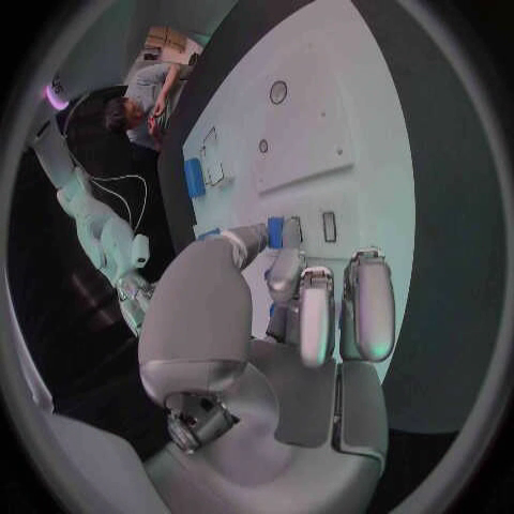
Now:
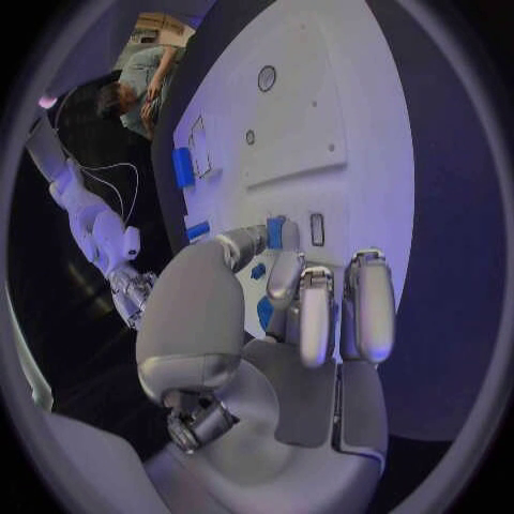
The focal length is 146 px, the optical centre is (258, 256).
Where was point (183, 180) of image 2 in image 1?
[194, 189]
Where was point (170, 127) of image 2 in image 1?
[180, 139]
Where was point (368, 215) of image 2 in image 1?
[375, 211]
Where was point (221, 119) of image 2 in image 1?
[233, 130]
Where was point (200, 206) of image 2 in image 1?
[212, 214]
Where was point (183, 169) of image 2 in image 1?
[195, 178]
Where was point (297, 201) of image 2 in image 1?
[309, 203]
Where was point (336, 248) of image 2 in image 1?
[347, 245]
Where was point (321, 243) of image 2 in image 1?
[334, 240]
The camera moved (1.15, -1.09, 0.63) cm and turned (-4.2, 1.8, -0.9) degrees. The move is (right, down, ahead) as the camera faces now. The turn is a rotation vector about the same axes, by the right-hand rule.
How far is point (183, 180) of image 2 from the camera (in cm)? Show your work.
Same point in image 1: (194, 189)
Lens distortion: too large to triangulate
Depth by eye: about 23.7 cm
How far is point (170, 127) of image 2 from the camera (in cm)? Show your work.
Same point in image 1: (180, 139)
Lens distortion: too large to triangulate
Depth by eye: about 29.3 cm
